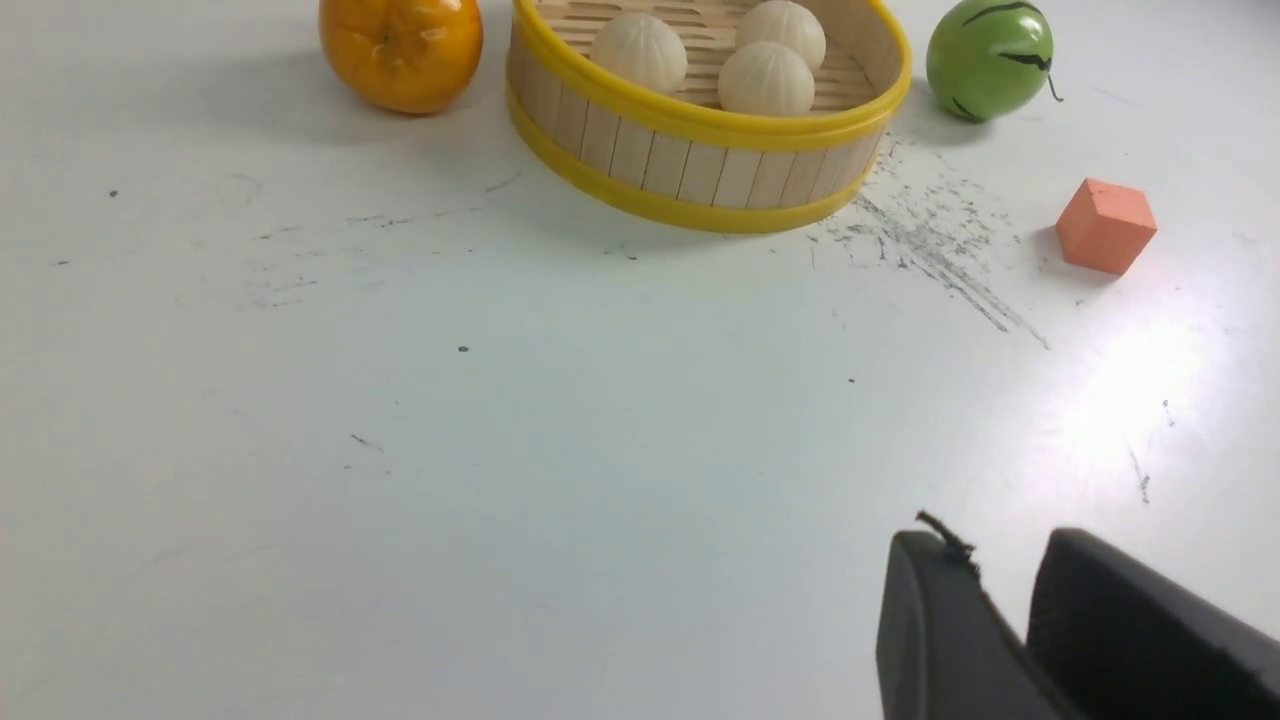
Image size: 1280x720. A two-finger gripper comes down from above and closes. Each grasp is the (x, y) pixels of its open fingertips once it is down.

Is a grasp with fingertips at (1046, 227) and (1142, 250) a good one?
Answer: Yes

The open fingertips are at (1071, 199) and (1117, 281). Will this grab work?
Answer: Yes

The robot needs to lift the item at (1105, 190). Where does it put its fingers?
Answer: [[1052, 210], [1140, 270]]

